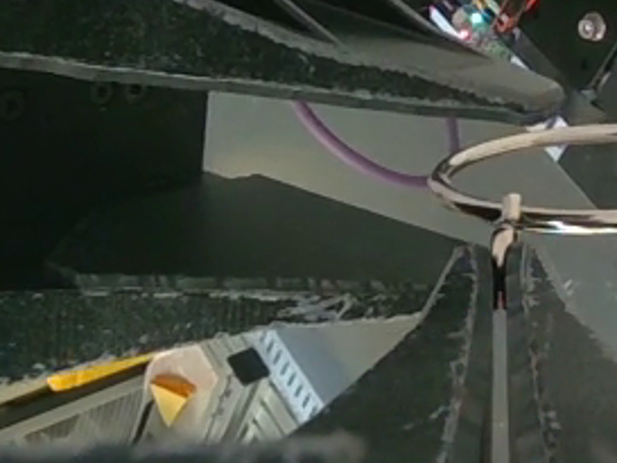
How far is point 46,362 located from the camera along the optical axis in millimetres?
161

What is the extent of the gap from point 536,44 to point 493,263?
38.7 cm

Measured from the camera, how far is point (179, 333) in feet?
0.536

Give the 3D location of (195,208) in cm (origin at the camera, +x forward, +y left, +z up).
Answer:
(18.4, 1.9, 0.4)

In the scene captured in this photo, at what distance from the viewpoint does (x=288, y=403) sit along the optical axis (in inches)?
32.42

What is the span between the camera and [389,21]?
178 mm

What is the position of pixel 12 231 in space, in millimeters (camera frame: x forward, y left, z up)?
(174, 47, 1)

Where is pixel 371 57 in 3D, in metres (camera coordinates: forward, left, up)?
(0.160, -0.011, 0.029)

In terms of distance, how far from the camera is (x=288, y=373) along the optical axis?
81.2 centimetres

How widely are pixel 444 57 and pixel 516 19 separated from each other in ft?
1.150

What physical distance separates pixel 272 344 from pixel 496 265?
697 mm

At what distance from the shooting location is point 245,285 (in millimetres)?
161

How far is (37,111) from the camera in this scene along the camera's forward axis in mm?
170

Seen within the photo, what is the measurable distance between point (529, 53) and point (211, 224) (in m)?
0.358

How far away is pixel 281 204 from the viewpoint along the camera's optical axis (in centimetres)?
19.0

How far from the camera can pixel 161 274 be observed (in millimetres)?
161
